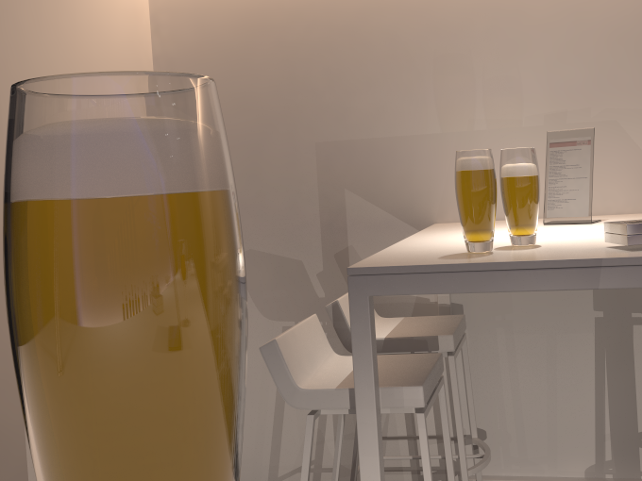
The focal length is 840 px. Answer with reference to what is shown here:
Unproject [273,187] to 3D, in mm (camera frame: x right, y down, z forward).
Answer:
(-203, -229, 3589)

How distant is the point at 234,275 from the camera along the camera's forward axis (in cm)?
37

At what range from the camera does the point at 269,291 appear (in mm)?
3635

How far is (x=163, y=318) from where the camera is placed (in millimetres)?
342

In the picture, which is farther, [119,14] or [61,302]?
[119,14]

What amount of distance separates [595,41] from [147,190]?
3.15 metres

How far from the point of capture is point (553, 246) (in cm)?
214

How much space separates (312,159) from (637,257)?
75.4 inches

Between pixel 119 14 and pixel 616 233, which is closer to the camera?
pixel 616 233

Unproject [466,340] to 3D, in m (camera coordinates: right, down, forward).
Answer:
(0.56, 0.38, 3.22)

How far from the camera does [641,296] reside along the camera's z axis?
10.6 feet

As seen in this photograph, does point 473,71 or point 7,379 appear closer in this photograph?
point 7,379

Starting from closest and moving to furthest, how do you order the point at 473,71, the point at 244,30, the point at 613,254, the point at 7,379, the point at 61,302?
the point at 61,302 → the point at 613,254 → the point at 7,379 → the point at 473,71 → the point at 244,30

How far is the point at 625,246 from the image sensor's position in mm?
2021

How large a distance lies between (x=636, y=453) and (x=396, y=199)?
1376 millimetres

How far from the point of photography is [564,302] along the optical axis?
3302mm

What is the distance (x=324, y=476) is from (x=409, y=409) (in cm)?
149

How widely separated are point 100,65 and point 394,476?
206 centimetres

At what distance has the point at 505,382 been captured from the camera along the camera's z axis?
339 centimetres

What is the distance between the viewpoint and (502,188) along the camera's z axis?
7.21ft

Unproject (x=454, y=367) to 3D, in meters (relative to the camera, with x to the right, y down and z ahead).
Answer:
(0.45, 0.43, 2.84)

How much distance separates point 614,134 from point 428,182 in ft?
2.47

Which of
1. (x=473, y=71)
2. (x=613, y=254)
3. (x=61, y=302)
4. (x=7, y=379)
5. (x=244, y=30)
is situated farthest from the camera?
(x=244, y=30)
